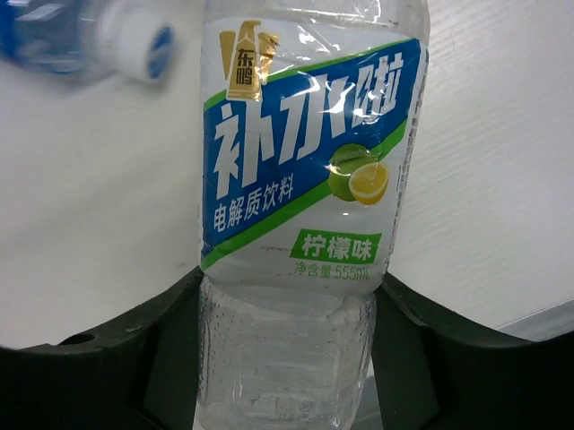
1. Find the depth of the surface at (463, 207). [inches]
7.7
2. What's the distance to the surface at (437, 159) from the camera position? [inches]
7.6
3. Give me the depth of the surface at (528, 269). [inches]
7.9
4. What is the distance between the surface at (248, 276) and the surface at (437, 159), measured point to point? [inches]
5.3
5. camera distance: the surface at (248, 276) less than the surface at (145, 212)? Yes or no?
Yes
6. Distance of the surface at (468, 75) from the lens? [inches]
7.2
